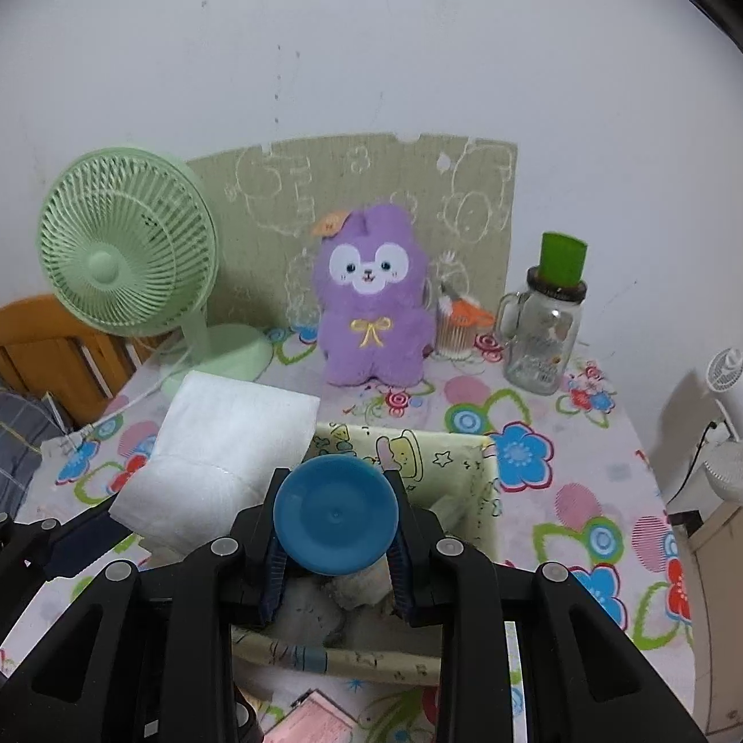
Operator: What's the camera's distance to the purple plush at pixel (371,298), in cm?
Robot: 38.1 centimeters.
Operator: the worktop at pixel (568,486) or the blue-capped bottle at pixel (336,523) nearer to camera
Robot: The blue-capped bottle.
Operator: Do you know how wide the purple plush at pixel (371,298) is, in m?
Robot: 0.128 meters.
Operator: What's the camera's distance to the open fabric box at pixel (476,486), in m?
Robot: 0.219 meters.
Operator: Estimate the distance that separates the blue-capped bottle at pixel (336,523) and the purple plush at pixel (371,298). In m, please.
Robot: 0.337 meters.
